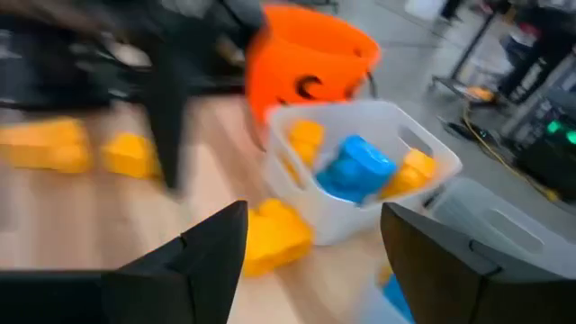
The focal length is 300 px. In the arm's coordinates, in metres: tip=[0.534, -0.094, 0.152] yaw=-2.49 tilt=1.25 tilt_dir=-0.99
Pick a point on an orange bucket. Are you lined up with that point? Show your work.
Orange bucket: at (312, 55)
Where the gripper would land if it went straight down: below the image
Error right in the image: about 0.023 m
Error up in the image: about 0.261 m
Image right, in the arm's axes = (cos(yaw), sin(yaw)) = (cos(-2.49), sin(-2.49)) = (-0.795, -0.606)
Image up, in the arm's axes = (-sin(yaw), cos(yaw)) = (0.606, -0.795)
Move = error right * image right + error up * image up = 0.023 * (-0.795, -0.606) + 0.261 * (0.606, -0.795) = (0.140, -0.221) m
Target = tip + move = (0.534, -0.094) + (0.140, -0.221) = (0.674, -0.315) m
Distance to move = sqrt(0.140^2 + (-0.221)^2) = 0.262 m
Lined up (within 0.02 m)? 0.262 >= 0.02, so no
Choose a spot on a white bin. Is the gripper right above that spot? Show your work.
White bin: at (371, 118)
Where the gripper would land if it went straight down: below the image
Error right in the image: about 0.127 m
Error up in the image: about 0.278 m
Image right, in the arm's axes = (cos(yaw), sin(yaw)) = (cos(-2.49), sin(-2.49)) = (-0.795, -0.606)
Image up, in the arm's axes = (-sin(yaw), cos(yaw)) = (0.606, -0.795)
Move = error right * image right + error up * image up = 0.127 * (-0.795, -0.606) + 0.278 * (0.606, -0.795) = (0.068, -0.298) m
Target = tip + move = (0.534, -0.094) + (0.068, -0.298) = (0.602, -0.392) m
Distance to move = sqrt(0.068^2 + (-0.298)^2) = 0.306 m
Lined up (within 0.02 m)? 0.306 >= 0.02, so no
